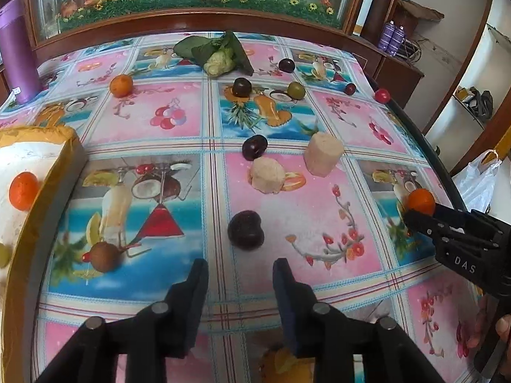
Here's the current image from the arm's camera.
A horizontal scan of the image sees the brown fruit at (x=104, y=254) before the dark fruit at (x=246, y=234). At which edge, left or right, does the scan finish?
Right
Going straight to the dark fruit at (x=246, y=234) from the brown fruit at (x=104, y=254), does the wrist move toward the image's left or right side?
Right
